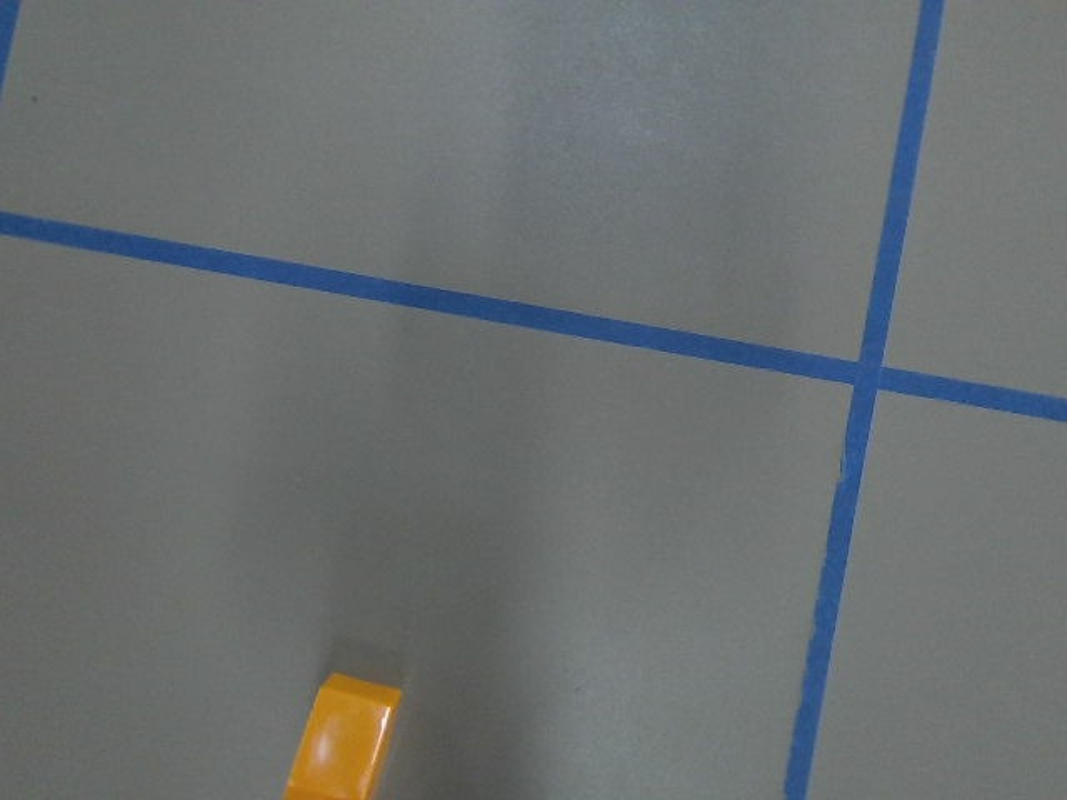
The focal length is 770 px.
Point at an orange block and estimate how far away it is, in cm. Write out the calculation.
Pixel: (342, 750)
Endpoints: (304, 734), (386, 755)
Span in the image = sqrt((386 - 304)^2 + (755 - 734)^2) = 85 px
Physical span ≈ 3.3 cm
Depth = focal length * physical span / span in the image = 770 * 3.3 / 85 = 29.9 cm
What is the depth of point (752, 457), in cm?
32.7
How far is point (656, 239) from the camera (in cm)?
33.0
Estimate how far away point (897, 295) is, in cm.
32.8
